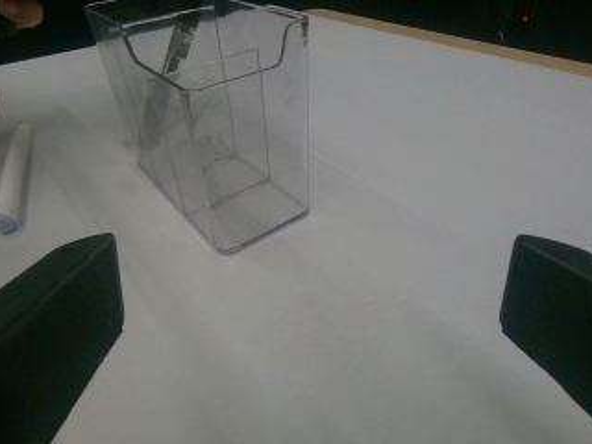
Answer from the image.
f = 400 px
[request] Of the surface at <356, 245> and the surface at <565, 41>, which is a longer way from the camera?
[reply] The surface at <565, 41>.
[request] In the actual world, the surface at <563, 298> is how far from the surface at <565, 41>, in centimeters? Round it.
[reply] About 211 cm.
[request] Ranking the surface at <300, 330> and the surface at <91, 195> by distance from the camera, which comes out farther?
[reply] The surface at <91, 195>.
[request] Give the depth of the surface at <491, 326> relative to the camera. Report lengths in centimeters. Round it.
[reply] About 17 cm.
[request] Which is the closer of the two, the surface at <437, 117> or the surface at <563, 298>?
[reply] The surface at <563, 298>.
